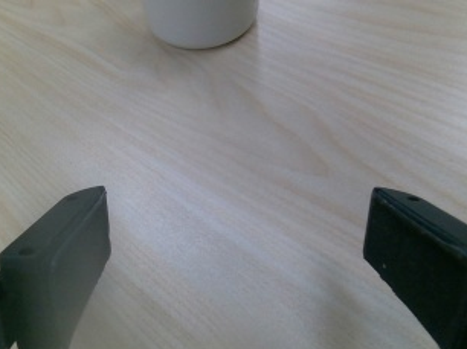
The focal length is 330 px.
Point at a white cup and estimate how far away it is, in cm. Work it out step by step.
Location: (193, 23)
Opposite edges: (150, 24), (251, 24)
Apparent size = 251 - 150 = 101 px
Physical size: about 5.8 cm
Depth = focal length * physical size / apparent size = 330 * 5.8 / 101 = 19.0 cm
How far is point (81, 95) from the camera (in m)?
0.19
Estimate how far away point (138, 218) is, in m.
0.14
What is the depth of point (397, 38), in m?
0.19
